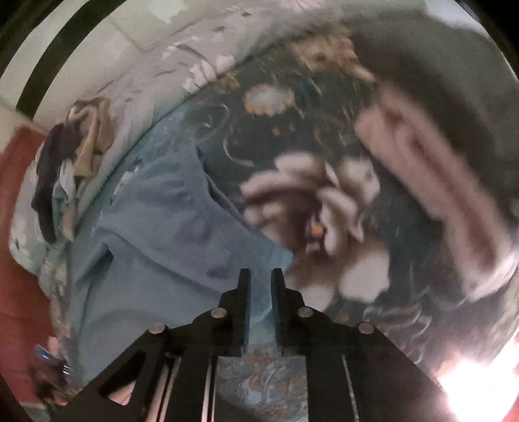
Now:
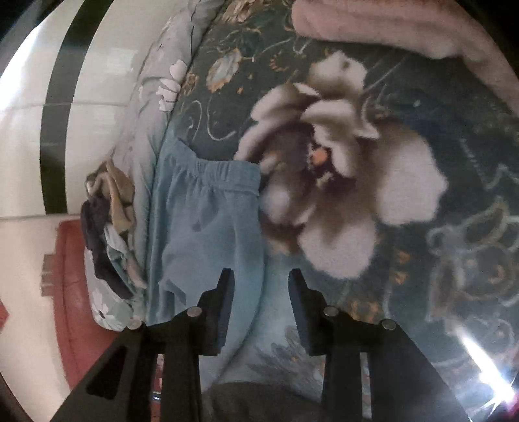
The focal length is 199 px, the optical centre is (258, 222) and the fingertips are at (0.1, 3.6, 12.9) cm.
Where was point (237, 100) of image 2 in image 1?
[269, 138]
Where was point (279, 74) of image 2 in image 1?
[316, 143]
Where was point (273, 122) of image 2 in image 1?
[293, 181]
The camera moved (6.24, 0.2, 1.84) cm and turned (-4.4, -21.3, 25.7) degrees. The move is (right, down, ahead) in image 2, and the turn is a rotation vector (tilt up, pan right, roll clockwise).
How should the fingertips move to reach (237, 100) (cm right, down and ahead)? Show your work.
In image 1: (269, 138)
Lens distortion: large, but it has little effect on this depth
With the camera's turn undone = (269, 138) rotated by (4.4, 21.3, -25.7) degrees = (301, 101)
Shift in x = 301 - 237 = 64 px
Pixels from centre = 301 - 258 = 43 px
Depth = (focal length × move right - pixels from centre × move ahead) / shift = (199 × 6.24 - 43 × 1.84) / 64 = (1241.76 - 79.12) / 64 = 1162.64 / 64 = 18.2 cm
Right of the camera ≈ -2.2 cm
Down from the camera ≈ -13.0 cm
Offset = (right, down, depth) - fingertips = (-2.2, -13.0, 18.2) - (0.1, 3.6, 12.9) = (-2.3, -16.6, 5.3) cm
Between the fingers? no
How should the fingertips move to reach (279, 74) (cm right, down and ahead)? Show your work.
In image 1: (316, 143)
Lens distortion: large, but it has little effect on this depth
With the camera's turn undone = (316, 143) rotated by (4.4, 21.3, -25.7) degrees = (355, 70)
Shift in x = 355 - 279 = 76 px
Pixels from centre = 355 - 258 = 97 px
Depth = (focal length × move right - pixels from centre × move ahead) / shift = (199 × 6.24 - 97 × 1.84) / 76 = (1241.76 - 178.48) / 76 = 1063.28 / 76 = 14.0 cm
Right of the camera ≈ 1.8 cm
Down from the camera ≈ -13.2 cm
Offset = (right, down, depth) - fingertips = (1.8, -13.2, 14.0) - (0.1, 3.6, 12.9) = (1.7, -16.8, 1.1) cm
Between the fingers? no
